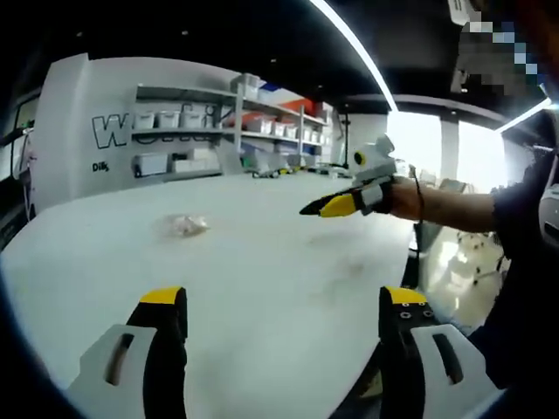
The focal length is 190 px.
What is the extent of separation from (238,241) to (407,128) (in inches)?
224.74

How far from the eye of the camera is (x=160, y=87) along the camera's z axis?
1464mm

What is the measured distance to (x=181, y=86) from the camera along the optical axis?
5.425 feet

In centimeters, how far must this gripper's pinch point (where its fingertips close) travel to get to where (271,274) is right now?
10.9

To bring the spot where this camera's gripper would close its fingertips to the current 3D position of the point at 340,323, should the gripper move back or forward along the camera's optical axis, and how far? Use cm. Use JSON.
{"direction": "forward", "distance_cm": 2.4}

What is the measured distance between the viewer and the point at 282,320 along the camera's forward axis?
0.154 m

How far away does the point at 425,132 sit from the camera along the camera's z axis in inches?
146.29

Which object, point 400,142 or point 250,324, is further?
point 400,142

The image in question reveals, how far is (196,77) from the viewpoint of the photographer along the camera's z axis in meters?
2.173

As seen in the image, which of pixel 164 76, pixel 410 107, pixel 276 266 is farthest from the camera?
pixel 410 107

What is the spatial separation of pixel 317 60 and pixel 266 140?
1.955 meters

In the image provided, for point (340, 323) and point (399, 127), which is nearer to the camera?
point (340, 323)

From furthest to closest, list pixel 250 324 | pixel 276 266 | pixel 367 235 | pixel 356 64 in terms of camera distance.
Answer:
pixel 356 64 → pixel 367 235 → pixel 276 266 → pixel 250 324

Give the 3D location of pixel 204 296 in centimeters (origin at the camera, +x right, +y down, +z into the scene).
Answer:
(-8.7, 9.6, 17.6)

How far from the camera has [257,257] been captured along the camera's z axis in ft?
0.871

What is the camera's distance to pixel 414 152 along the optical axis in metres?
4.075

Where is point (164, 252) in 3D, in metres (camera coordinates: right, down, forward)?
(-0.191, 0.069, 0.249)

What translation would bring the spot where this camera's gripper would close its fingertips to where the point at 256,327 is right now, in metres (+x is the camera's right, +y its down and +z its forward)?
(-0.022, 0.057, 0.019)

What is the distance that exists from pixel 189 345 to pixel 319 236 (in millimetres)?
285

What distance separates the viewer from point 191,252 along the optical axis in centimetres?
26.2

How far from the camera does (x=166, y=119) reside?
1.727 metres

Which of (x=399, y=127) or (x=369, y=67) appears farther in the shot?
(x=399, y=127)

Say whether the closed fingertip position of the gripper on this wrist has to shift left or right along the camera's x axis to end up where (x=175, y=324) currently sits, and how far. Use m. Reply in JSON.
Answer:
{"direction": "left", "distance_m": 0.048}

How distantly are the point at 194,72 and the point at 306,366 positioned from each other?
11.196 ft

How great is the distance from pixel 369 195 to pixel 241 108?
2565mm

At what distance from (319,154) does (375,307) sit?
4.621 metres

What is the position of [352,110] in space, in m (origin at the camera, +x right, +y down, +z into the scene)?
(2.078, -2.982, 4.697)
